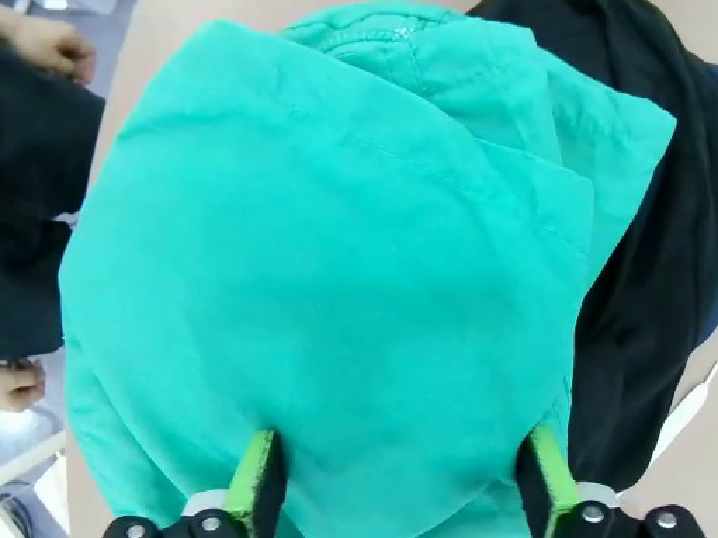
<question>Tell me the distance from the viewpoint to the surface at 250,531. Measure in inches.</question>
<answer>~3.8 in.</answer>
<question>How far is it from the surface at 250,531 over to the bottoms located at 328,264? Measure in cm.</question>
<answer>~7.0 cm.</answer>
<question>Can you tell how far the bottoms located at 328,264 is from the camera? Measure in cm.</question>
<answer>~13.5 cm.</answer>
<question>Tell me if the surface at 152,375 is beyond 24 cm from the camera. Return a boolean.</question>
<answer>False</answer>
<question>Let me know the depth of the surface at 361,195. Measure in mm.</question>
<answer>~132 mm.</answer>
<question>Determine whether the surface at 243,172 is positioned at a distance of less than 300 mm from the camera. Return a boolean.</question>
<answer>True</answer>
